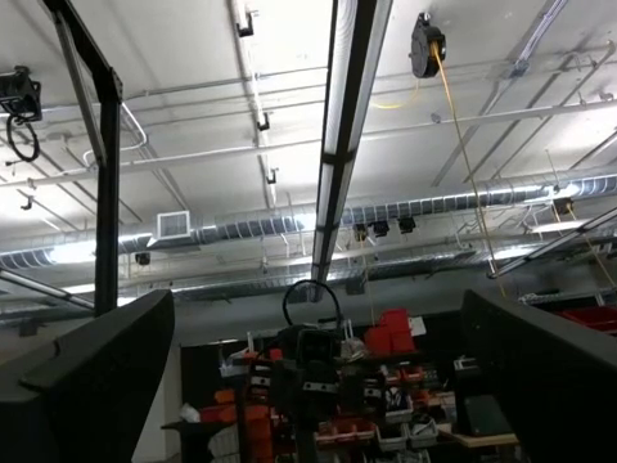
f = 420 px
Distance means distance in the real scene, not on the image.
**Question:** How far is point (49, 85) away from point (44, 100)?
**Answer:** 0.5 feet

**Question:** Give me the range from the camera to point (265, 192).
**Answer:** 12.3 feet

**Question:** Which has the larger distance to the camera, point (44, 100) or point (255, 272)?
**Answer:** Point (255, 272)

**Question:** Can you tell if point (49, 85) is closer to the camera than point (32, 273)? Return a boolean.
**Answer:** True

